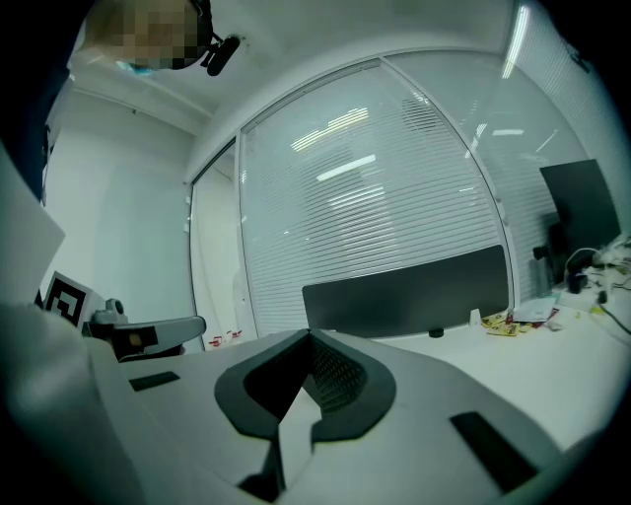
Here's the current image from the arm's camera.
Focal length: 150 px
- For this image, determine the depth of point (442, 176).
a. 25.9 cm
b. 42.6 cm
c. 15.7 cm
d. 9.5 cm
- b
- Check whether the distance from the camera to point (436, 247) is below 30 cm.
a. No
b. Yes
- a
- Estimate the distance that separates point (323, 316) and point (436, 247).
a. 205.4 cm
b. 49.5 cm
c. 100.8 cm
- b
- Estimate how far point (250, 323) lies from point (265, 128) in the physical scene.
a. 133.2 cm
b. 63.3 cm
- a
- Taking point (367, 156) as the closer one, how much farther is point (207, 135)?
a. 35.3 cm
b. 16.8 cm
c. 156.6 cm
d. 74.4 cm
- d
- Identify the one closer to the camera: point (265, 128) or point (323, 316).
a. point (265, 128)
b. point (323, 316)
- b
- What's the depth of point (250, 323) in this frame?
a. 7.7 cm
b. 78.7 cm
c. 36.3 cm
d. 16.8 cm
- b
